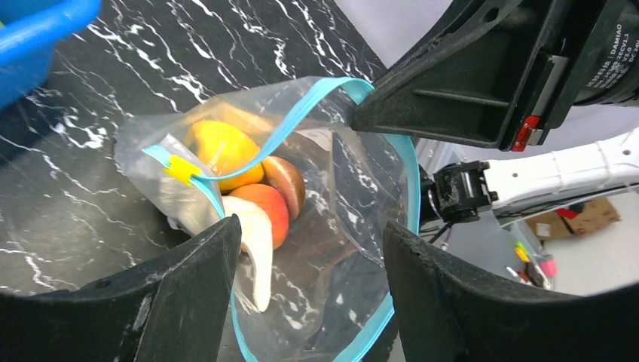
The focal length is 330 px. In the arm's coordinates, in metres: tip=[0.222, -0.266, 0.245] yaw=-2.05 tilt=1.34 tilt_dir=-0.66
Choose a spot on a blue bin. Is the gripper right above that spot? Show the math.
Blue bin: at (41, 22)
Going straight down, the gripper lands at: (167, 275)
Error right in the picture ≈ -0.135 m
Error up in the picture ≈ 0.134 m
Picture right, in the arm's axes = (cos(yaw), sin(yaw)) = (cos(-2.05), sin(-2.05)) = (-0.461, -0.887)
Picture up, in the arm's axes = (-sin(yaw), cos(yaw)) = (0.887, -0.461)
Move = error right × picture right + error up × picture up = -0.135 × (-0.461, -0.887) + 0.134 × (0.887, -0.461) = (0.181, 0.058) m
New position = tip + move = (0.222, -0.266) + (0.181, 0.058) = (0.403, -0.208) m
Distance to move = √(0.181² + 0.058²) = 0.190 m
Lined up (within 0.02 m)? 0.190 ≥ 0.02, so no
